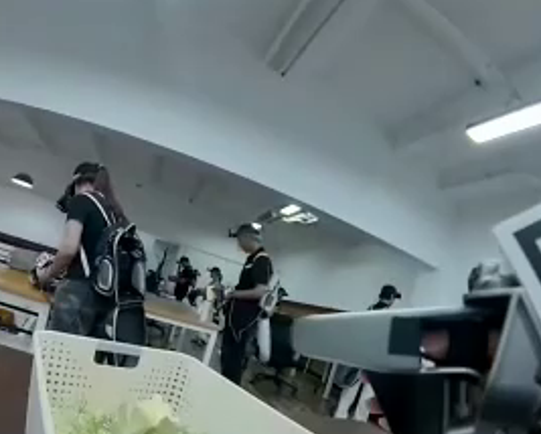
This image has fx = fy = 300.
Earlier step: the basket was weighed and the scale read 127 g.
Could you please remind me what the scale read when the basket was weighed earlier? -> The scale read 127 g.
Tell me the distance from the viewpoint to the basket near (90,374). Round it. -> Approximately 34 centimeters
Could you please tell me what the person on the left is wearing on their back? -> A backpack
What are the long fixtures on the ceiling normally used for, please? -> Lighting the room
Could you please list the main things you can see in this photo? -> I can see several people in dark clothes and caps, a backpack, tables, ceiling lights, a white perforated basket with pale green contents, and part of a mechanical device.
